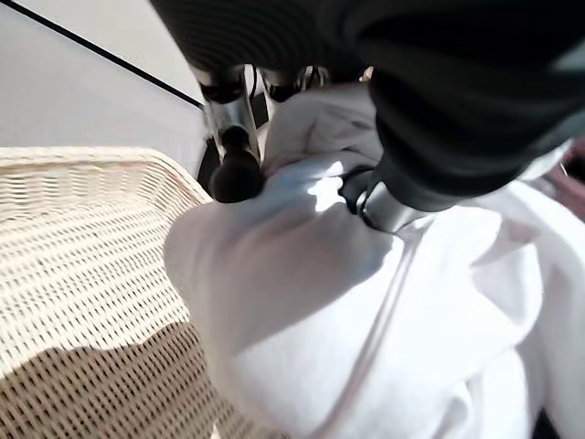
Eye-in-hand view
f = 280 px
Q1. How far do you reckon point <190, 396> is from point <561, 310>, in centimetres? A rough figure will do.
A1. Just about 29 cm.

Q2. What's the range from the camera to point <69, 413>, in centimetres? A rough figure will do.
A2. 22 cm from the camera.

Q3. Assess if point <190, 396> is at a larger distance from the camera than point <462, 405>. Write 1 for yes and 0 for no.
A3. 1

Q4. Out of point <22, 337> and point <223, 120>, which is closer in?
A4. That's point <223, 120>.

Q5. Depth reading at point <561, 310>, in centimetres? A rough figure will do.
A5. About 12 cm from the camera.

